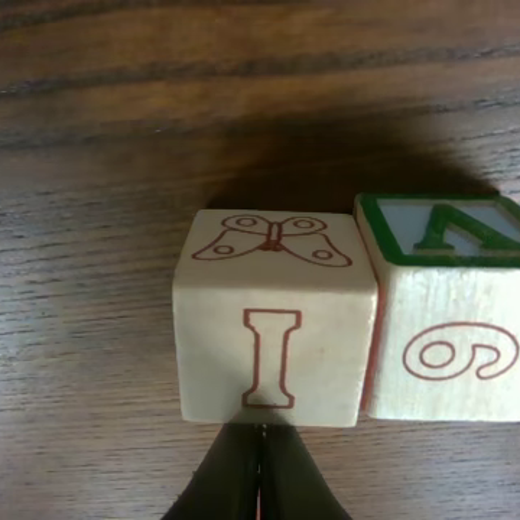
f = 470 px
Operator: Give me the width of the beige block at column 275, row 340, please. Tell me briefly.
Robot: It measures about 1.2 inches.
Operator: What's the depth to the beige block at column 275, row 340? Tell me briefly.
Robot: 2.8 inches from the camera.
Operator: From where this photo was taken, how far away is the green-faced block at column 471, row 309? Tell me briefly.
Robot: About 2.7 inches.
